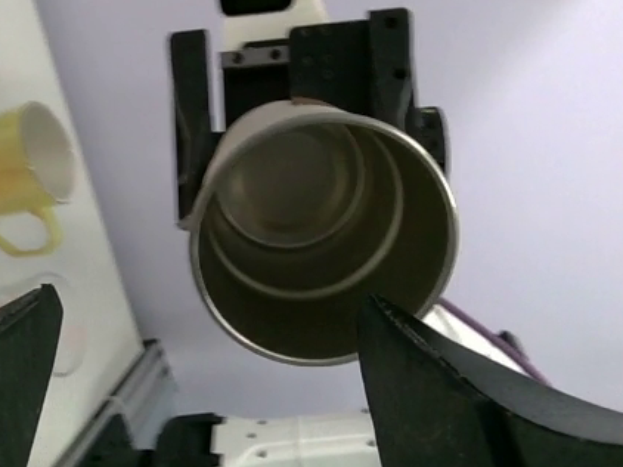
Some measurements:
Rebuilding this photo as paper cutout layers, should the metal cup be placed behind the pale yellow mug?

no

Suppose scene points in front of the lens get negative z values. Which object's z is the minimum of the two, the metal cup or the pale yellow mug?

the pale yellow mug

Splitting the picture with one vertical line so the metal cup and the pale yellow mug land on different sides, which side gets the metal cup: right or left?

right

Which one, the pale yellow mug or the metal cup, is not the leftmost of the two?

the metal cup

